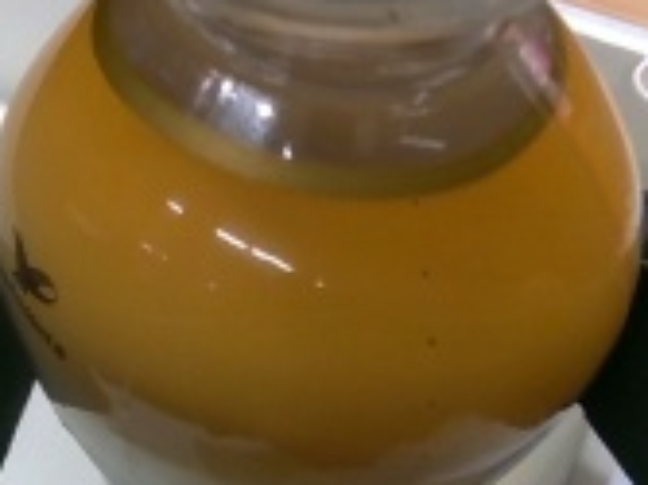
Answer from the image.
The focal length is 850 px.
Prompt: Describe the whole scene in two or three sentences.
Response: A rounded, clear glass container holding an amber-orange liquid fills most of the view. It has a small dark logo on its left side and bright reflections on the glass. Pale, flat surfaces show beneath it, with dark areas to either side.

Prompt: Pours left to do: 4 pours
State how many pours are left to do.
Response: There are 4 pours left to do.

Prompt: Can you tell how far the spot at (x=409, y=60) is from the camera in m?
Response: 0.061

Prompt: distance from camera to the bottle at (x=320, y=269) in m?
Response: 0.062

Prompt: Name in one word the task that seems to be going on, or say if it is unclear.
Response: Unclear

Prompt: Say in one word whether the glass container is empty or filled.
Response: Filled

